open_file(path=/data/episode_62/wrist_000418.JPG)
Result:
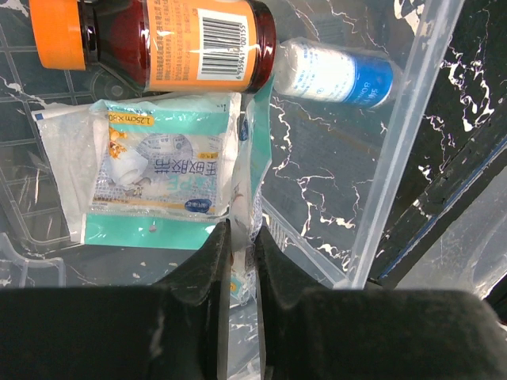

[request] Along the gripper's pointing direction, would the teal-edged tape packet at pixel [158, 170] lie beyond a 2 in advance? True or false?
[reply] False
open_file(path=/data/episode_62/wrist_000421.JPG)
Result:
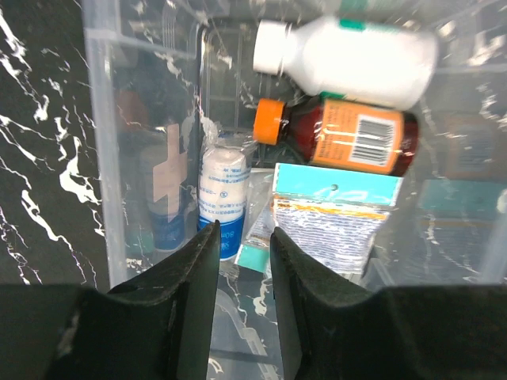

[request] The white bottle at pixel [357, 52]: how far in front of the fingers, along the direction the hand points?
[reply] Looks like 3.4 in.
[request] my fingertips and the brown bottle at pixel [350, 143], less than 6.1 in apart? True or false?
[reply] True
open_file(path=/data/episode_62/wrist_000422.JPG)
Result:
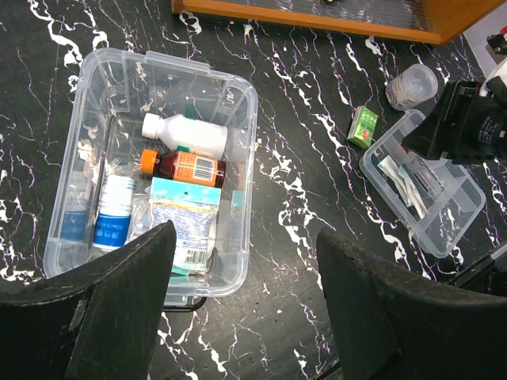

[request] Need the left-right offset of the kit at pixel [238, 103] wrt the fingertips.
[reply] 0.4 in to the left, approximately.
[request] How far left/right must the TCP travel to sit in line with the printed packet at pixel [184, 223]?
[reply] That's 2.8 in to the left.
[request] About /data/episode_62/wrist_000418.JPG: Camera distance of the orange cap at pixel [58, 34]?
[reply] That's 4.5 in.
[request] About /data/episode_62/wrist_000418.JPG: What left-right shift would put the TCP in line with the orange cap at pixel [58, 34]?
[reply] Something like 2.7 in to the left.
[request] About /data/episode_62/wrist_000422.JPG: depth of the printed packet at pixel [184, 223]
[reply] Somewhere near 13.8 in.
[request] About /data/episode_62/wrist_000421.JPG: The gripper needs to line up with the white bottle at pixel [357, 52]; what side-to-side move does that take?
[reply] Best guess: 2.4 in to the right.
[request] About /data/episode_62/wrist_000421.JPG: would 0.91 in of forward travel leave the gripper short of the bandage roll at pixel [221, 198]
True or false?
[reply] True
